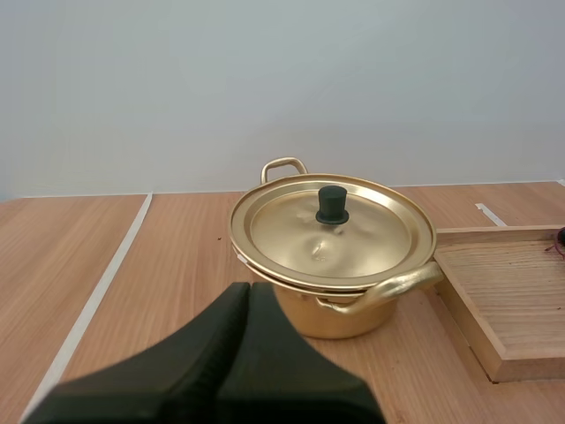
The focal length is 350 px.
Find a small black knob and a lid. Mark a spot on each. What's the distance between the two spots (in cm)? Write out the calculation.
Small black knob: at (332, 196), depth ~ 27.2 cm
Lid: at (319, 231), depth ~ 27.3 cm
Gap across the image ~ 3.0 cm
Depth gap = 27.3 - 27.2 = 0.1 cm
Total distance = sqrt(gap across the image**2 + depth gap**2) = sqrt(3.0**2 + 0.1**2) = 3.0 cm
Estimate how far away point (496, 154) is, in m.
0.50
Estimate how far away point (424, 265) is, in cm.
21.7
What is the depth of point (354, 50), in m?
0.41
